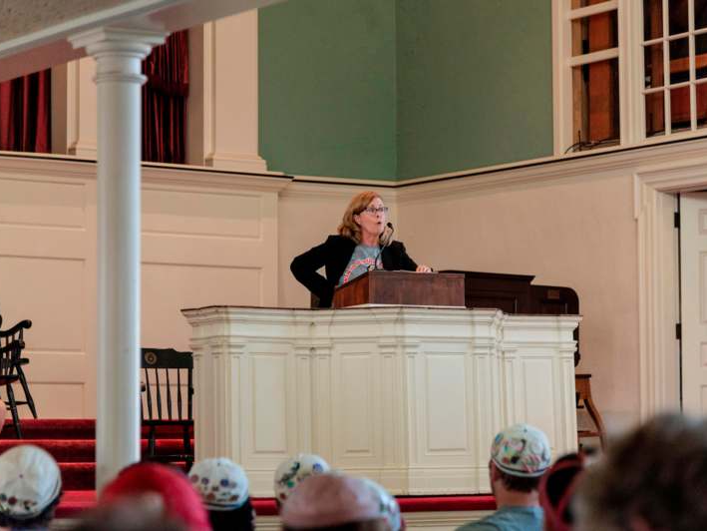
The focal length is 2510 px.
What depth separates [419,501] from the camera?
1204 cm

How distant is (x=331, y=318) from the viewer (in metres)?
12.6

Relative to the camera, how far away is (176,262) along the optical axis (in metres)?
19.2

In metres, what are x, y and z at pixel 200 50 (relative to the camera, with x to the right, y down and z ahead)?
(-1.22, -1.72, 20.09)

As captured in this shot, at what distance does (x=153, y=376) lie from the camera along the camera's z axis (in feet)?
61.2

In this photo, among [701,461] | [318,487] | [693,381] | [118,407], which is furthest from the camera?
[693,381]

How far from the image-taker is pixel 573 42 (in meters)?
19.4

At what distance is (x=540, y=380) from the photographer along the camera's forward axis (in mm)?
13528

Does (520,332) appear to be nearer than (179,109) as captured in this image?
Yes

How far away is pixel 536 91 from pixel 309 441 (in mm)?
7601

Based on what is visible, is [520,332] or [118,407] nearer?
[118,407]

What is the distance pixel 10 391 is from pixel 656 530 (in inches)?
507

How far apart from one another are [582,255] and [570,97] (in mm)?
1320

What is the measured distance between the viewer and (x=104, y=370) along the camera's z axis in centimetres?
932

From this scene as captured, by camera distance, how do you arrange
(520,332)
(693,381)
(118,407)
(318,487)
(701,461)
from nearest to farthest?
(701,461) < (318,487) < (118,407) < (520,332) < (693,381)

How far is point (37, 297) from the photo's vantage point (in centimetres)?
1831

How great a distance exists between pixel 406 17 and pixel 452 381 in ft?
31.1

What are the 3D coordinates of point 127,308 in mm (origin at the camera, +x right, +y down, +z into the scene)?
(-845, 162, 9383)

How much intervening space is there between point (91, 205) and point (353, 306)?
6.47m

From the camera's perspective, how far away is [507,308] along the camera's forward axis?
55.9 ft

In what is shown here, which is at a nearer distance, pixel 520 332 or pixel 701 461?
pixel 701 461

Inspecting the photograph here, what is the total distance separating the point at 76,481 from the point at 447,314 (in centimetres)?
240

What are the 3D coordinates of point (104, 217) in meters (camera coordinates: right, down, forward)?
(-0.94, -0.18, 9.45)
